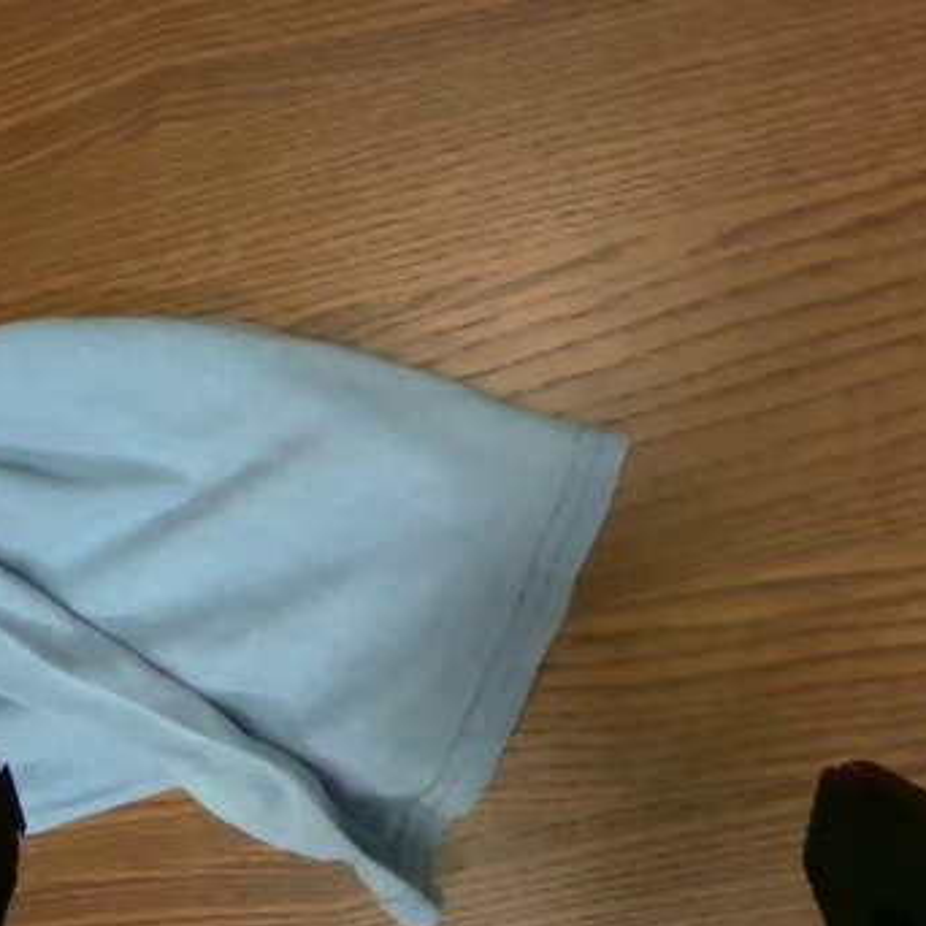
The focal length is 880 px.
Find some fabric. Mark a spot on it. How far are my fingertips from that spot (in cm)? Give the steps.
Where the fingertips would meet: pixel (410, 806), depth ≈ 9.5 cm
Fabric: pixel (152, 556), depth ≈ 32.7 cm
Forward = object depth - fingertip depth = 32.7 - 9.5 = 23.2 cm
Right of the fingertips ≈ -9.6 cm
Down from the fingertips ≈ -0.8 cm
Straight-line distance = √(forward² + right² + down²) = √(23.2² + (-9.6)² + (-0.8)²) = 25.1 cm
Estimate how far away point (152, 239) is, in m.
0.32
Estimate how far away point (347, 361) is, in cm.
31.4
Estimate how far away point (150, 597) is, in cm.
32.8
